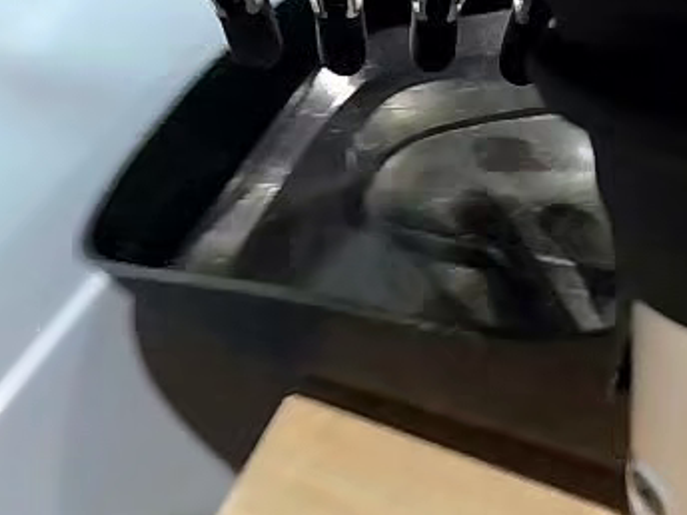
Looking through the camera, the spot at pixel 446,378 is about 21.3 cm away.
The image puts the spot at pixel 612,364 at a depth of 16.5 cm.
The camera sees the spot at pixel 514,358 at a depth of 18.5 cm.
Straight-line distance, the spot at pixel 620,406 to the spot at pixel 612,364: 1.5 cm.
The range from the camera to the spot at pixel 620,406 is 17.1 cm.
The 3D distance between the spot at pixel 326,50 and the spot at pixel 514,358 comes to 10.6 cm.
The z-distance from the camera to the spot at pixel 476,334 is 18.7 cm.
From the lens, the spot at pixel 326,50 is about 17.7 cm away.
